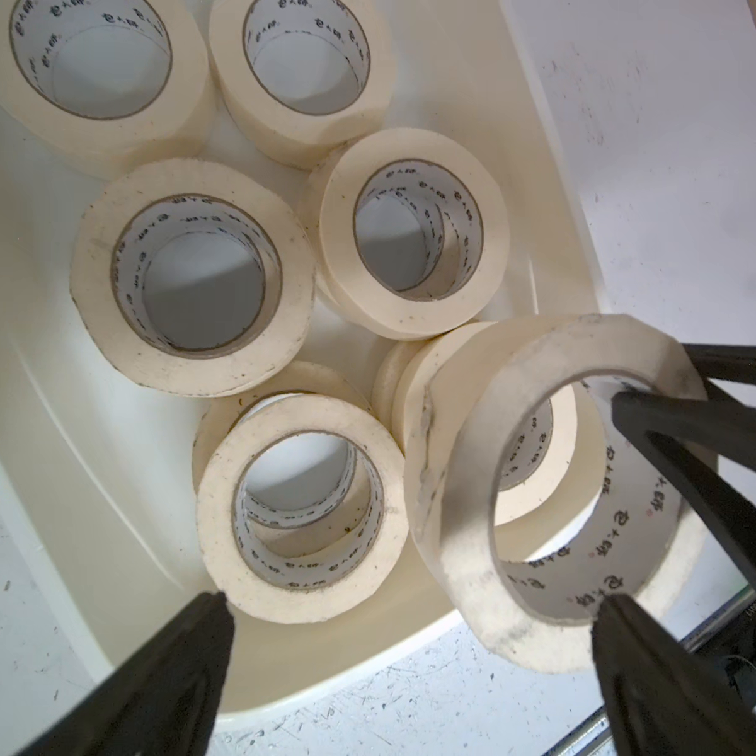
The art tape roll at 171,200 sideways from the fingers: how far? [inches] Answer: 4.9 inches to the left.
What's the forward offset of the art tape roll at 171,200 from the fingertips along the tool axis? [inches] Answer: Approximately 6.6 inches.
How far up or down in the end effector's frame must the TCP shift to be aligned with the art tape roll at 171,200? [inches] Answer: 2.6 inches up.
